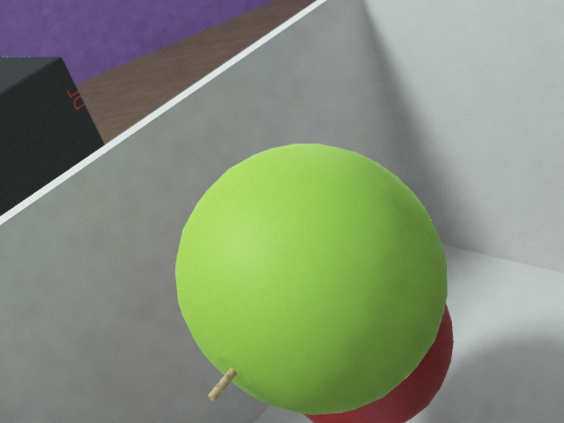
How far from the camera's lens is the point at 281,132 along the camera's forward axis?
1.254 feet

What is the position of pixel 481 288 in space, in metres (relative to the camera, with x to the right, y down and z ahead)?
(0.109, 0.042, 0.433)

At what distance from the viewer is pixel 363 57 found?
41.5 centimetres

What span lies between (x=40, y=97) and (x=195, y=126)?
0.07m

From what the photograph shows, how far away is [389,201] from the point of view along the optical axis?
0.22 metres

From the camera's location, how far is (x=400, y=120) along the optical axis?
43.8 cm

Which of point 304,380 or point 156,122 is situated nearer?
point 304,380

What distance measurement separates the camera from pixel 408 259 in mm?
213

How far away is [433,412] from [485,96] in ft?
0.51

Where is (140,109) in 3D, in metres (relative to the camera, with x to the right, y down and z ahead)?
(-0.565, -0.407, 3.162)

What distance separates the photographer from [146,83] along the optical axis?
11.182ft

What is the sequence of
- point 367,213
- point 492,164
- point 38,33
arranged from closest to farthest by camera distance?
point 367,213 < point 492,164 < point 38,33

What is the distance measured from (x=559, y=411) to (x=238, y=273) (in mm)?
207

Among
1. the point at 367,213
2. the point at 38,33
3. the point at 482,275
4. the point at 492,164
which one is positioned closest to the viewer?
the point at 367,213

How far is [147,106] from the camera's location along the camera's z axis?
124.80 inches

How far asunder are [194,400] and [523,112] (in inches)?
8.18

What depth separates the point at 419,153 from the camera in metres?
0.44

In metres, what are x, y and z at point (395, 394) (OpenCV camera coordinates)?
(0.040, 0.065, 0.281)

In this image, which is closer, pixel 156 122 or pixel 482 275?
pixel 156 122

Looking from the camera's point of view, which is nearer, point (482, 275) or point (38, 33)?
point (482, 275)

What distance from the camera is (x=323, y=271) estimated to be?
203 millimetres

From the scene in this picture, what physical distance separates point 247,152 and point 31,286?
0.12m

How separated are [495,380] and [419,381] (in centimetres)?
10.7
